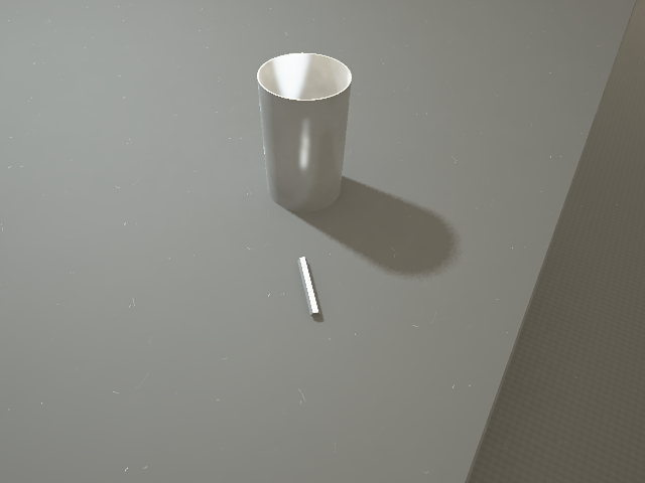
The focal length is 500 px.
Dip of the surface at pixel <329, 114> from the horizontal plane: 89°
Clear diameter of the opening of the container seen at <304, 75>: 0.080 meters
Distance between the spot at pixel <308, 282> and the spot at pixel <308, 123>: 0.136 meters
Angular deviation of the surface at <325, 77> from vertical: 1°
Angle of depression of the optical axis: 47°
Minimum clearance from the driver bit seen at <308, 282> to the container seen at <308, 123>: 0.067 meters
